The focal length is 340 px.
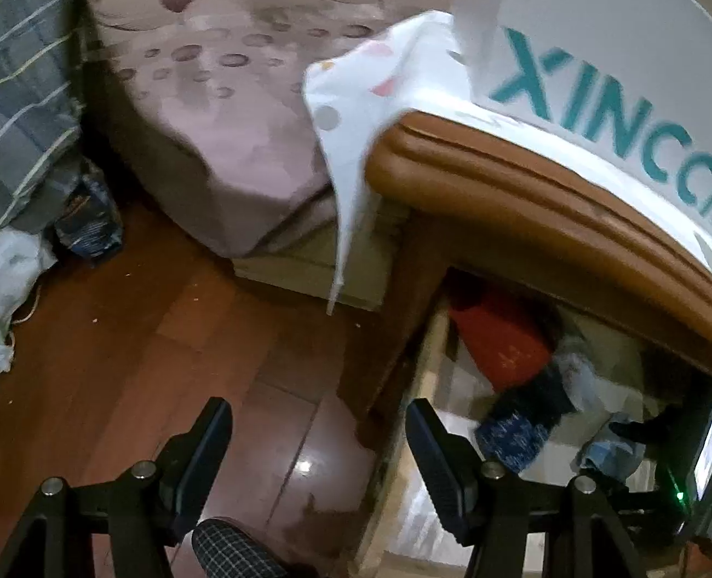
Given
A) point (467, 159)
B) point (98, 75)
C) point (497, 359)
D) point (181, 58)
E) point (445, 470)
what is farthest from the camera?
point (98, 75)

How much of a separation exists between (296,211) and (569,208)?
390 mm

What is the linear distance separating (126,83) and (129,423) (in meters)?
0.60

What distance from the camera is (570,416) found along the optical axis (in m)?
0.28

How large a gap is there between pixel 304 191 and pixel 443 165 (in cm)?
35.2

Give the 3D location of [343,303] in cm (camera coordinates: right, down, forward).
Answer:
(-2.5, 2.8, 64.4)

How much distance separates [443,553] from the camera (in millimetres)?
213

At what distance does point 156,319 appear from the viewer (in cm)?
59.3

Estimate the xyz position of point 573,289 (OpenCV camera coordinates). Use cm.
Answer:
(13.1, -0.2, 17.2)

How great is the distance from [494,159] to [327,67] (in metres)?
0.35

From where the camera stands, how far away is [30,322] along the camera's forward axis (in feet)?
1.77

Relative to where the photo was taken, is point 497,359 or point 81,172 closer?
point 497,359

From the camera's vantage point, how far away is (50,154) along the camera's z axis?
38.5 centimetres

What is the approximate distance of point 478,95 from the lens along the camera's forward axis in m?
0.13

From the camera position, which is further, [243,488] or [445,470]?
[243,488]

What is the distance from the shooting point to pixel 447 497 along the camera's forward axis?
0.07 m

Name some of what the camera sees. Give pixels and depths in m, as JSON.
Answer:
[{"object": "reddish wooden floor", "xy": [148, 328], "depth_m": 0.578}, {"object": "pinkish cover", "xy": [236, 98], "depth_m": 0.423}, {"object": "dotted white cloth", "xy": [356, 98], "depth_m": 0.365}]

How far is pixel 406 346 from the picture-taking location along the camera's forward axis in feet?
0.99
